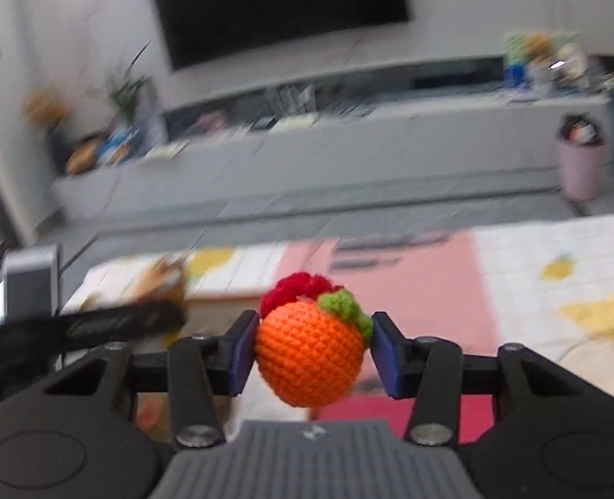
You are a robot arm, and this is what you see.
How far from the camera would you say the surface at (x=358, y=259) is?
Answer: 567 millimetres.
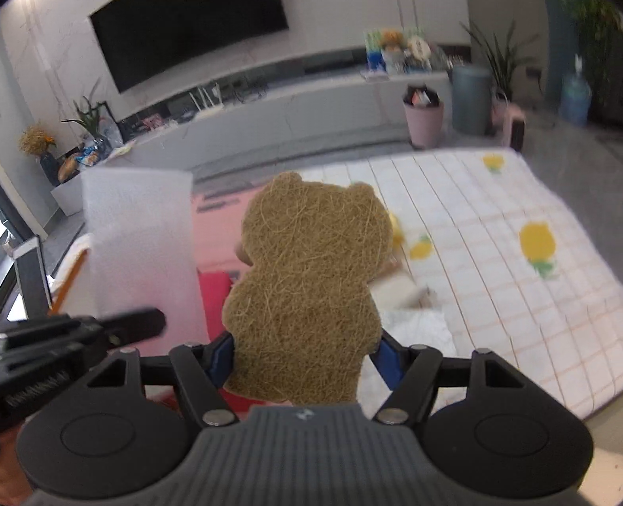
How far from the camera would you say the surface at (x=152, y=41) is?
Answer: 1267 millimetres.
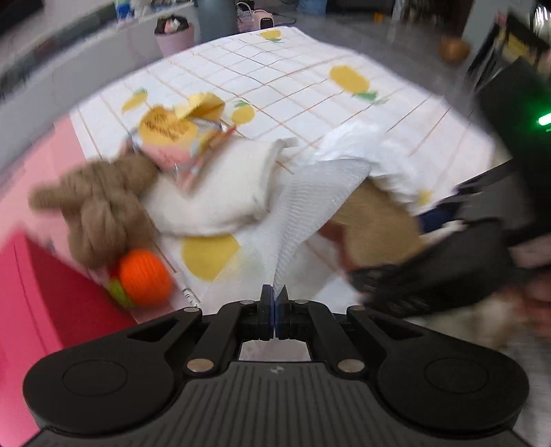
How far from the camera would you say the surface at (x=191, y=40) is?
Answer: 1004 millimetres.
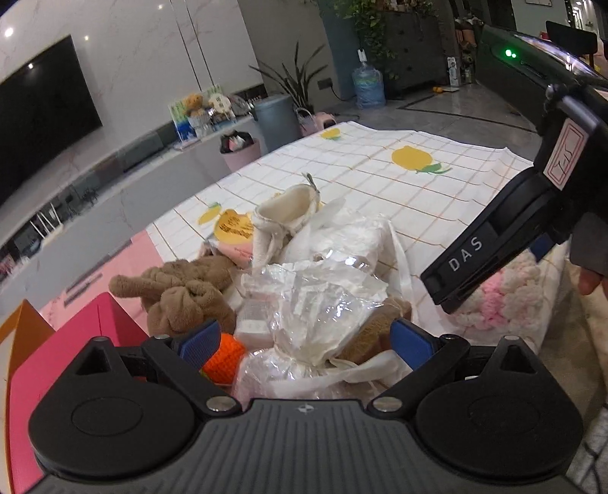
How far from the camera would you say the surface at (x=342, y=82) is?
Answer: 2253 millimetres.
